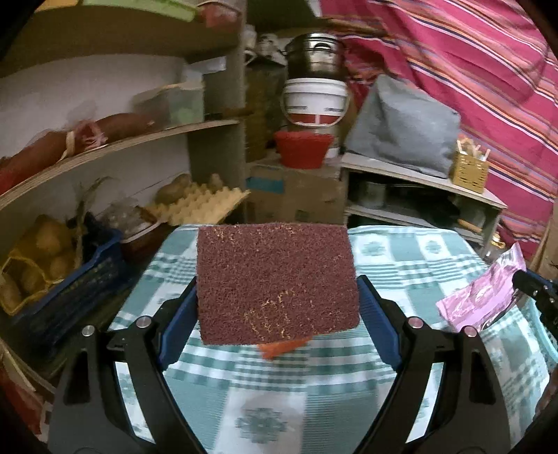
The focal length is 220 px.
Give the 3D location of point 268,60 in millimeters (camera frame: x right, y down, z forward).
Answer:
(-52, -809, 861)

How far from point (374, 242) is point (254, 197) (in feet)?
1.69

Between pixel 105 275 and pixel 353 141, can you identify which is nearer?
pixel 105 275

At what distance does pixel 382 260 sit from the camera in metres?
0.37

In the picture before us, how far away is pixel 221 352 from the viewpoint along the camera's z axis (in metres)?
0.22

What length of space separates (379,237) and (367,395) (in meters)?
0.32

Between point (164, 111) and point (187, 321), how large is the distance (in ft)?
1.88

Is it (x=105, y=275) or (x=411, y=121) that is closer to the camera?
(x=105, y=275)

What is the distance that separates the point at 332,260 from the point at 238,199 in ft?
2.13

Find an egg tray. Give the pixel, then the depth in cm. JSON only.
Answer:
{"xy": [199, 206], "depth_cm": 66.5}

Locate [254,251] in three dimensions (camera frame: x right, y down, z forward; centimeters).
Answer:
(-1.2, 1.4, 10.5)

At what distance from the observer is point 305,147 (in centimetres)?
73.4

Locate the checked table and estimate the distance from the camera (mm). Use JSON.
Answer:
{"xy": [276, 395], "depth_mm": 172}

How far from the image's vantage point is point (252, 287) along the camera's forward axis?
96 millimetres

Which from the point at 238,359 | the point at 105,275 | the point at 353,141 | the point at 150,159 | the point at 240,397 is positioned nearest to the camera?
the point at 240,397

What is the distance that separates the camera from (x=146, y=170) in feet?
2.06

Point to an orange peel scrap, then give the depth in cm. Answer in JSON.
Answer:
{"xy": [283, 348], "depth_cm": 21.7}

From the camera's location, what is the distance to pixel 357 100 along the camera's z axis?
0.97m

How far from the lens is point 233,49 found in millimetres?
553

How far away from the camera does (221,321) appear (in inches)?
3.50
